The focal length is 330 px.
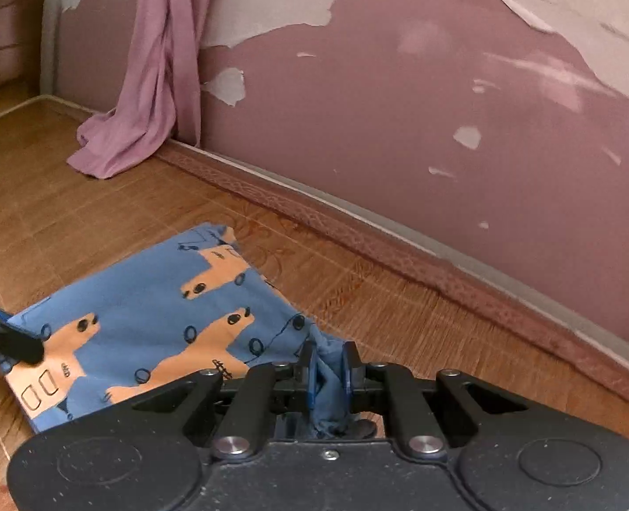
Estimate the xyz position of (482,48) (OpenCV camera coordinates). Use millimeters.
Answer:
(159, -205, 242)

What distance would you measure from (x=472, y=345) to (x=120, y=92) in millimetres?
808

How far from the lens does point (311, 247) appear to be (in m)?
0.309

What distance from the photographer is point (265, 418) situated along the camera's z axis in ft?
0.224

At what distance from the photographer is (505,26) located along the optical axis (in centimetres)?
21.8

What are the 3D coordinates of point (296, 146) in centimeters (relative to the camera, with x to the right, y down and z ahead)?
(-2.5, -14.1, 41.2)

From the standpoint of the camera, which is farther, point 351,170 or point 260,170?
point 260,170

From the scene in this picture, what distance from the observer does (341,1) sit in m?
0.294

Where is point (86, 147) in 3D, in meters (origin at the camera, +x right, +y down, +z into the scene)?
(-0.372, -0.178, 0.419)

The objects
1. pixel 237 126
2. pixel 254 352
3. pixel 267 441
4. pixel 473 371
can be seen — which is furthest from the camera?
pixel 237 126

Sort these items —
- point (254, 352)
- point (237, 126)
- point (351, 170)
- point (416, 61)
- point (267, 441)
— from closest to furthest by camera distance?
point (267, 441), point (254, 352), point (416, 61), point (351, 170), point (237, 126)

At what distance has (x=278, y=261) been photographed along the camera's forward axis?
0.943 ft

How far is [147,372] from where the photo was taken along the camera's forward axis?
0.155 metres

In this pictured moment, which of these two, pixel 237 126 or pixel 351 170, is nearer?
pixel 351 170

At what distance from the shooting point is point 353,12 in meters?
0.295

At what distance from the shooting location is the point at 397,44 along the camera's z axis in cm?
28.9

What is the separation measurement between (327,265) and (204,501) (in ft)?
0.846

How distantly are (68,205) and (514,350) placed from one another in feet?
1.631

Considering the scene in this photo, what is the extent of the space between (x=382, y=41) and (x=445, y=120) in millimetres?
111

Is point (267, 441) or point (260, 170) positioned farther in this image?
point (260, 170)

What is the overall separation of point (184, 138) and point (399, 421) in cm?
51.6

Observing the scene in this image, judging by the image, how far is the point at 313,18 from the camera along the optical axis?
1.054 ft

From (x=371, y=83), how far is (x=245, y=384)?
13.30 inches
